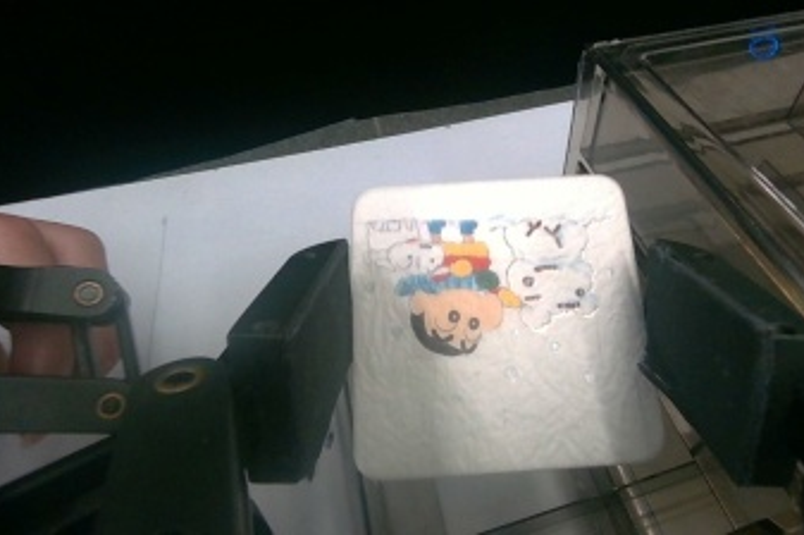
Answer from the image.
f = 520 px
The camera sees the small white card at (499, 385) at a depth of 86 mm.
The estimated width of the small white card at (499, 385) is 49 mm.
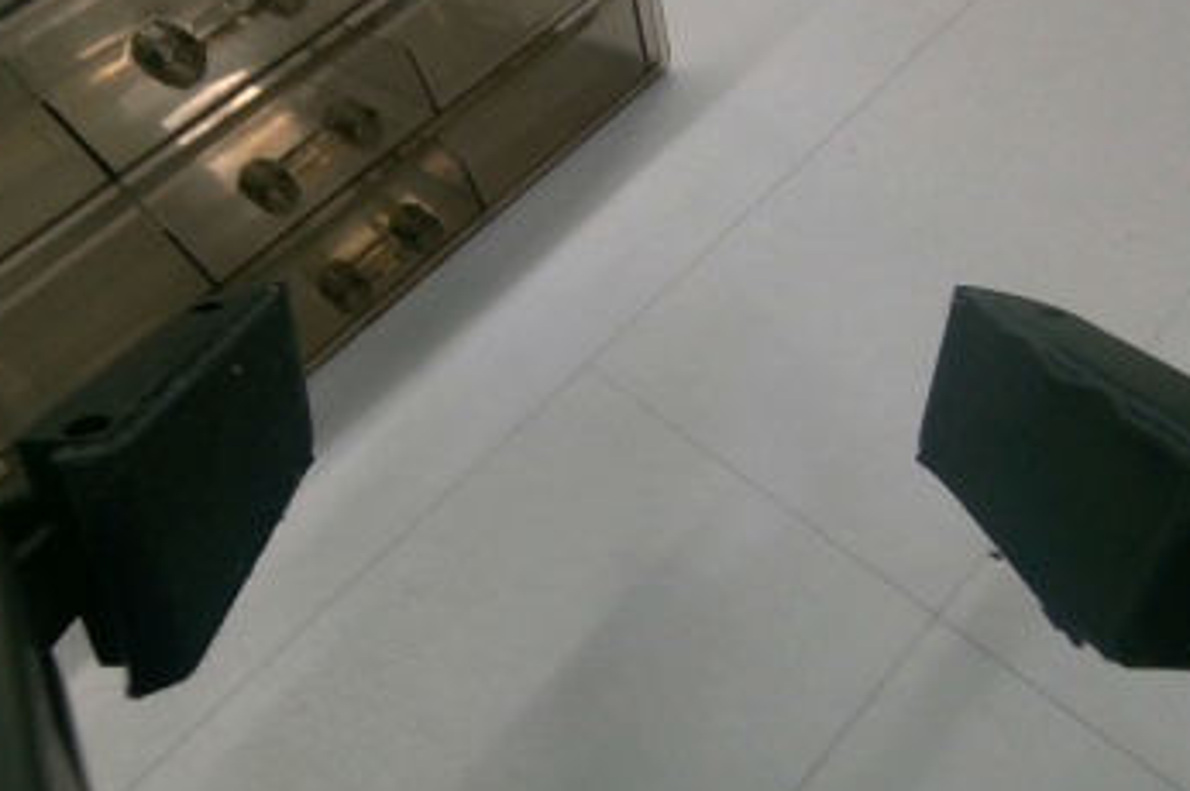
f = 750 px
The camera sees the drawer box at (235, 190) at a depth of 164 mm.
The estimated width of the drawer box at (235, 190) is 26 mm.
